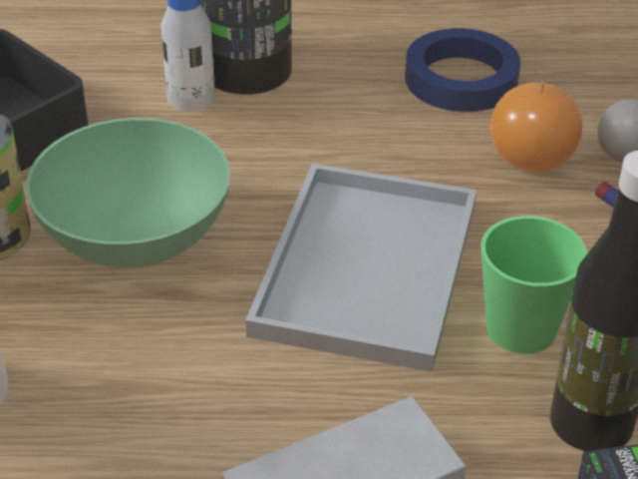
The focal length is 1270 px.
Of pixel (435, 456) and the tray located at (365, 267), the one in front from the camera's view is pixel (435, 456).
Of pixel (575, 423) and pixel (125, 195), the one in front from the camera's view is pixel (575, 423).
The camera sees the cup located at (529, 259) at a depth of 38 inches.
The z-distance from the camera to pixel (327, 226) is 42 inches.
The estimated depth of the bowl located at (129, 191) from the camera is 43 inches.
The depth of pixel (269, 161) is 45 inches.
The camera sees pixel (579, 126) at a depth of 43 inches.
